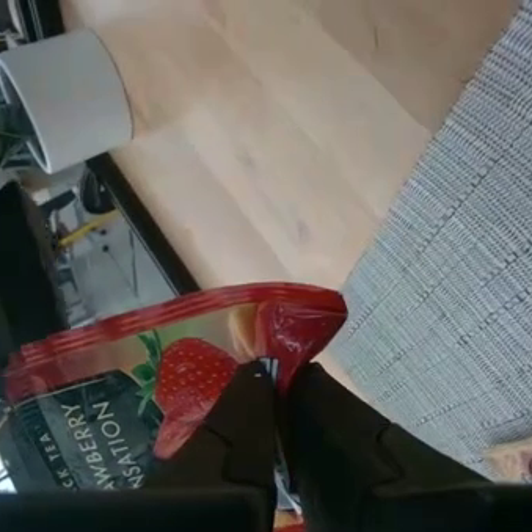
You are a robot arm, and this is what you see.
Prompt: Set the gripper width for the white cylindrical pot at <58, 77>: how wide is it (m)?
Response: 0.074 metres

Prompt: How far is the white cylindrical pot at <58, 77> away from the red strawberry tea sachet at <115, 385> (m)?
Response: 0.323 metres

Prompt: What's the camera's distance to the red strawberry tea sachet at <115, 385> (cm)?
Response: 10.9 centimetres

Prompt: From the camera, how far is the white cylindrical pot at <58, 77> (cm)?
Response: 36.4 centimetres

